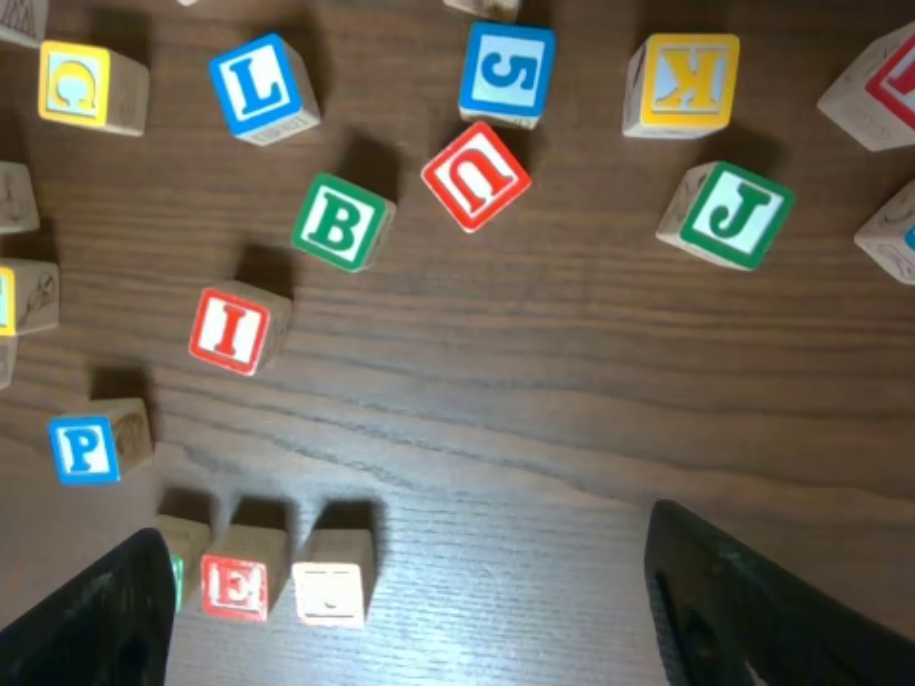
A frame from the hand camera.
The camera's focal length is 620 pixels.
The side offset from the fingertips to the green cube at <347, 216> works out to 1.7 centimeters left.
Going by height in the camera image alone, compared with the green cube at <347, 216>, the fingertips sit lower.
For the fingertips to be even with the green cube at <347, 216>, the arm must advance 16.3 centimeters.
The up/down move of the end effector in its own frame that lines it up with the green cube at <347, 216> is 1.6 centimeters up.
